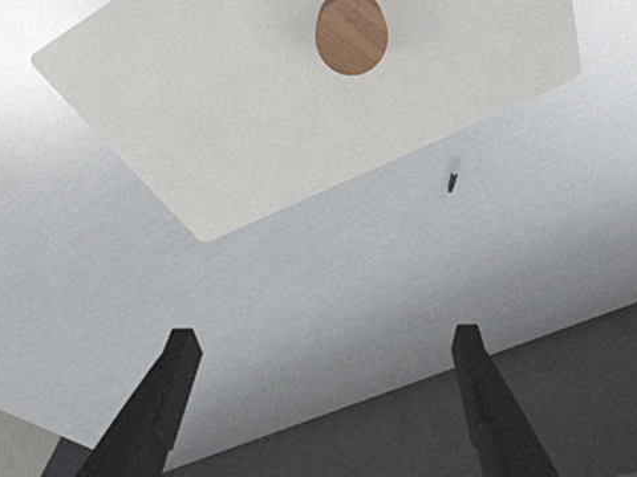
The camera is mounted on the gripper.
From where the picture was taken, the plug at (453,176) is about 42.5 cm away.
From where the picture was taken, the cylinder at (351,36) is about 31.5 cm away.
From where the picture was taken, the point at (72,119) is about 41.4 cm away.
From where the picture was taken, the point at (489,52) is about 35.3 cm away.
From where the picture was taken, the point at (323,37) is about 31.7 cm away.
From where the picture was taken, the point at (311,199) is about 45.9 cm away.
